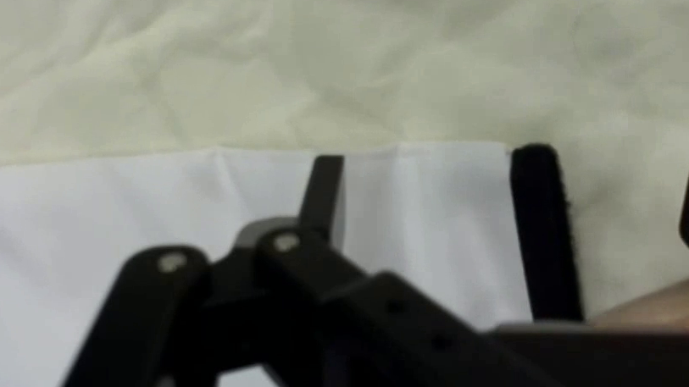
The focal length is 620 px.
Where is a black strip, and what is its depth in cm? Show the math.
Location: (544, 234)
Opposite edges: (517, 238), (570, 230)
Span in pixels = √((570 - 517)² + (238 - 230)²) = 54 px
Actual span ≈ 1.7 cm
Depth = focal length · actual span / span in pixels = 620 · 1.7 / 54 = 19.5 cm
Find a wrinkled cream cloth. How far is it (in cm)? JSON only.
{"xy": [412, 6], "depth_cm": 22.1}
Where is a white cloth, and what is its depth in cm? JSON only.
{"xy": [14, 268], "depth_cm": 27.4}
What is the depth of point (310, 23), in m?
0.232
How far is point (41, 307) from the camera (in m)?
0.272
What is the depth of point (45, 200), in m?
0.268
